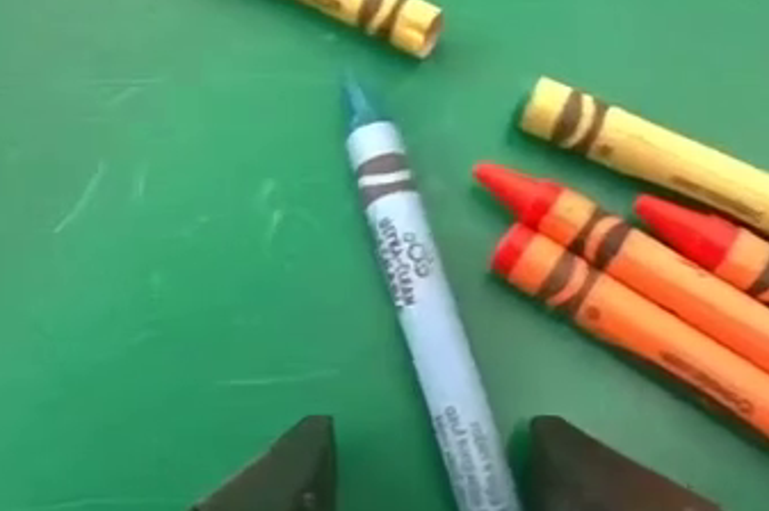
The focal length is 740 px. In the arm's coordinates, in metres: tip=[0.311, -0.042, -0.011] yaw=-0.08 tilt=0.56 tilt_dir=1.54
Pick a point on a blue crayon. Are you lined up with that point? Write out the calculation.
Blue crayon: pixel (487, 500)
Spot straight below the gripper: (433, 450)
Gap right in the picture ~ 0.008 m
Gap up in the picture ~ -0.007 m
Picture right, in the arm's axes = (cos(yaw), sin(yaw)) = (cos(-0.08), sin(-0.08)) = (0.997, -0.080)
Picture up, in the arm's axes = (-sin(yaw), cos(yaw)) = (0.080, 0.997)
Move = gap right * picture right + gap up * picture up = 0.008 * (0.997, -0.080) + (-0.007) * (0.080, 0.997) = (0.007, -0.008) m
Goal = tip + move = (0.311, -0.042) + (0.007, -0.008) = (0.318, -0.050) m
Length of the move = sqrt(0.007**2 + (-0.008)**2) = 0.011 m
Lined up (within 0.02 m)? 0.011 < 0.02, so yes
